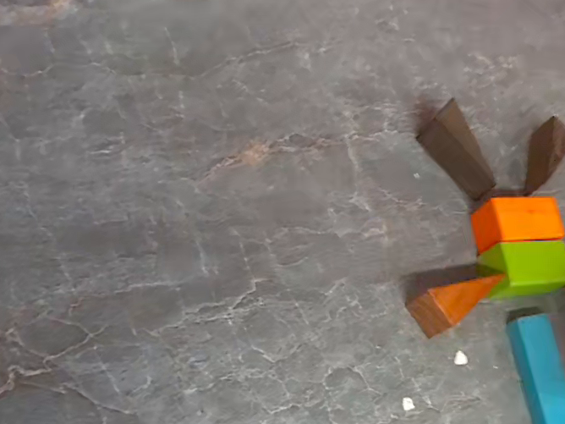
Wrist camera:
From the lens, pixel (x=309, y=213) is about 354 millimeters away.
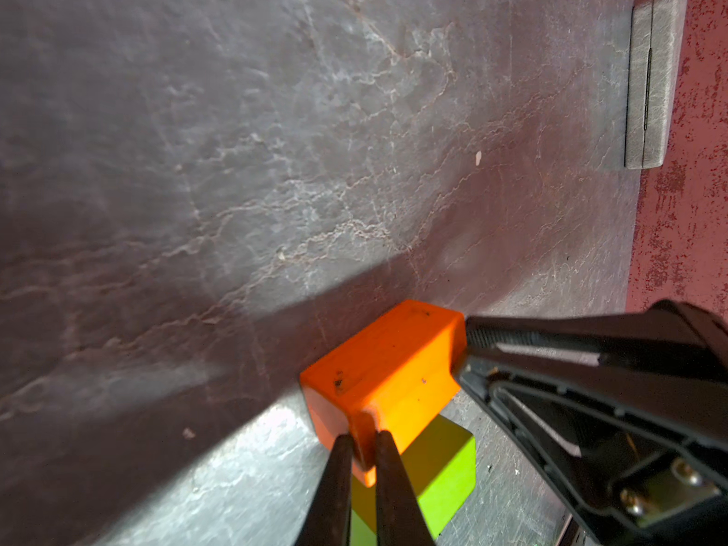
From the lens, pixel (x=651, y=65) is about 329 millimeters away.
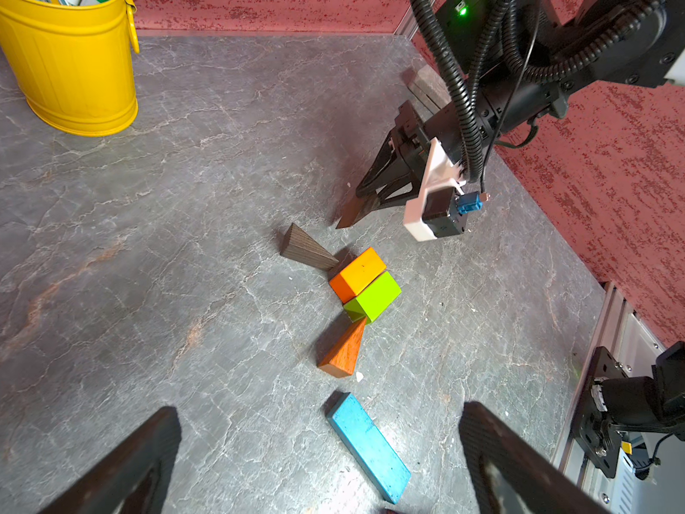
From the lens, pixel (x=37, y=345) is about 194 millimeters away.
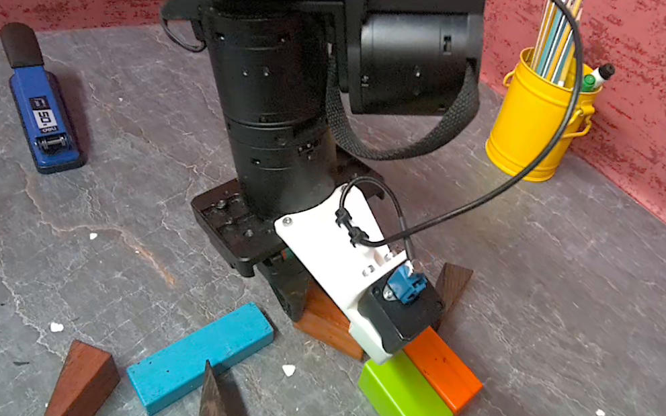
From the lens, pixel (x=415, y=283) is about 212 millimeters away.
